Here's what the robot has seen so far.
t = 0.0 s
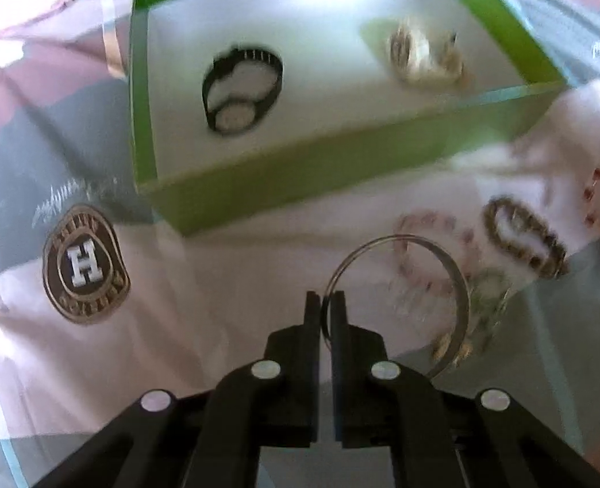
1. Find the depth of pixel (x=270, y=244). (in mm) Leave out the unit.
215
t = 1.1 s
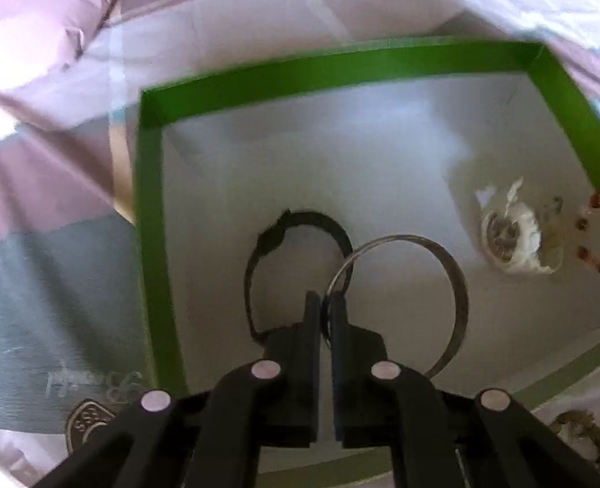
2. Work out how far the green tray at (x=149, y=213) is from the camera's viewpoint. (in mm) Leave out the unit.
158
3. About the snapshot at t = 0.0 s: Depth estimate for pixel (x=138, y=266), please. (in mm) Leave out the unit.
210
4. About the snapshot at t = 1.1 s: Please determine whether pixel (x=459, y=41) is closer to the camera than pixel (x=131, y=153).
yes
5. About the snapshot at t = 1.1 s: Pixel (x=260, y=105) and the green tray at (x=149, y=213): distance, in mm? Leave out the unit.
95
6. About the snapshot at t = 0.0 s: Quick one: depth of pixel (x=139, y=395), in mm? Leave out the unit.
188
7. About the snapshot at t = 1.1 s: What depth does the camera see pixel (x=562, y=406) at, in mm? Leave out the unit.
169
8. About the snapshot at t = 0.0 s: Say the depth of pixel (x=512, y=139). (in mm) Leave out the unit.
235
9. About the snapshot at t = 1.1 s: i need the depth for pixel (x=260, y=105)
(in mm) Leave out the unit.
201
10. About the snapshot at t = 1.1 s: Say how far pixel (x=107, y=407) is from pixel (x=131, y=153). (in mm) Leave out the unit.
182
